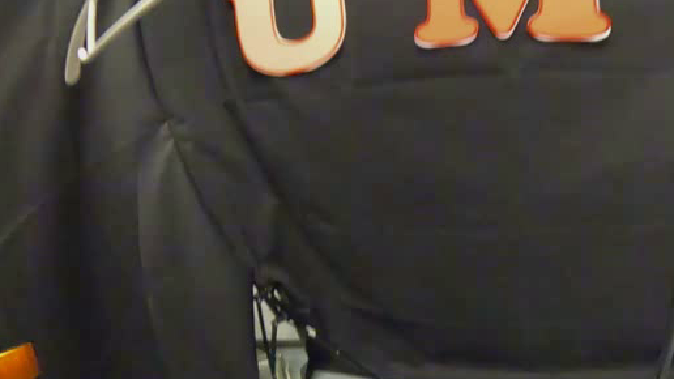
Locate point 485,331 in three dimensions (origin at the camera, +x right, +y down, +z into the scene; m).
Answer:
(0.375, 0.427, 0.988)

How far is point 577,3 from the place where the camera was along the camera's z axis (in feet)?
1.878

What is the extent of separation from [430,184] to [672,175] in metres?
0.500

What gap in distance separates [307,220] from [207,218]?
0.318 m

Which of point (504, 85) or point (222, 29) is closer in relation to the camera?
point (504, 85)

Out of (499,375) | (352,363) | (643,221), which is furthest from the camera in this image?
(352,363)

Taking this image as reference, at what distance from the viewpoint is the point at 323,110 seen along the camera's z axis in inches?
34.63

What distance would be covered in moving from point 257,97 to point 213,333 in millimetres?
707

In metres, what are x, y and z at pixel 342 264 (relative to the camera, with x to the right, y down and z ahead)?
(0.011, 0.215, 1.067)

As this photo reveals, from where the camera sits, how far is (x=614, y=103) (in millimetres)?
615

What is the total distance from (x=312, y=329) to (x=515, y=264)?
0.675 meters

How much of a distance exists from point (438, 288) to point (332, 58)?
2.138 ft

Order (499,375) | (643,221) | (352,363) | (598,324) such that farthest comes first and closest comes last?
1. (352,363)
2. (499,375)
3. (598,324)
4. (643,221)

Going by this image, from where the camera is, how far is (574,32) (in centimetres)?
59.5

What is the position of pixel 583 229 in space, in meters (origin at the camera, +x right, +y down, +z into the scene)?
(0.503, 0.088, 0.743)

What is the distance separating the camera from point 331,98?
860 mm

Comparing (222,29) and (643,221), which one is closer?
(643,221)

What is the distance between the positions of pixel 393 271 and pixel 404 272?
1.09 inches

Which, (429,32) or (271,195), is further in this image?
(271,195)

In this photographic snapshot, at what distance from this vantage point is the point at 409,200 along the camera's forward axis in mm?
888

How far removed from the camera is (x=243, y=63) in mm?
935

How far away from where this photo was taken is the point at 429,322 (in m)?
1.046

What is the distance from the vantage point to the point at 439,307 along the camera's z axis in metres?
1.004
